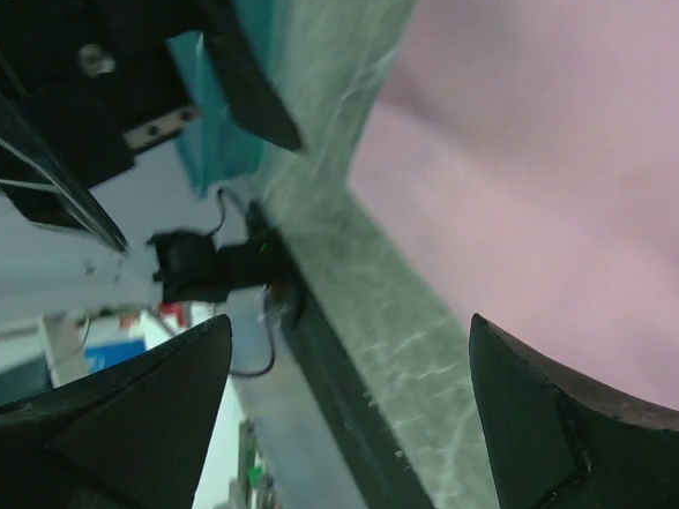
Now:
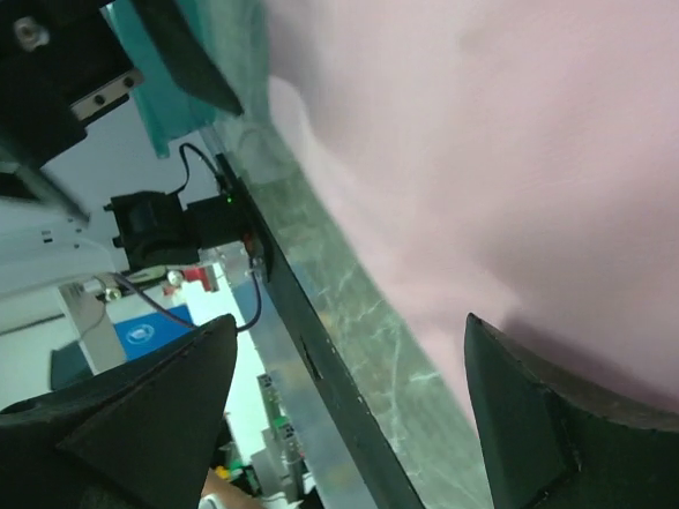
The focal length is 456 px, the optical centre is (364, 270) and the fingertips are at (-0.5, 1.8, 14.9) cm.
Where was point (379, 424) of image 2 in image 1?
[421, 479]
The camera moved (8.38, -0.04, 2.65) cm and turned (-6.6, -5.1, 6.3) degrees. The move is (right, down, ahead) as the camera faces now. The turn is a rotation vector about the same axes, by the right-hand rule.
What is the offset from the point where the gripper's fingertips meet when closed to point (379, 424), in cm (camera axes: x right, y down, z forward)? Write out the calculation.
Match in image 1: (421, 479)
Lens distortion: small
Without the rotation = (421, 479) rotated by (6.6, 5.1, -6.3) degrees = (479, 412)
Parallax in x = 479 − 379 = 100 px
Pixels from centre = 479 − 364 = 115 px
Depth = (focal length × move right − pixels from centre × move ahead) / parallax = (456 × 8.38 − 115 × 2.65) / 100 = (3821.28 − 304.75) / 100 = 3516.53 / 100 = 35.2 cm
Right of the camera = (x − centre x) × depth / focal length = (379 − 364) × 35.2 / 456 = 1.2 cm
Down from the camera = (y − centre y) × depth / focal length = (424 − 270) × 35.2 / 456 = 11.9 cm
From the fingertips = (right, down, depth) − fingertips = (1.2, 11.9, 35.2) − (-0.5, 1.8, 14.9) = (1.7, 10.1, 20.3) cm
If I closed now, would that point be between the fingertips? no
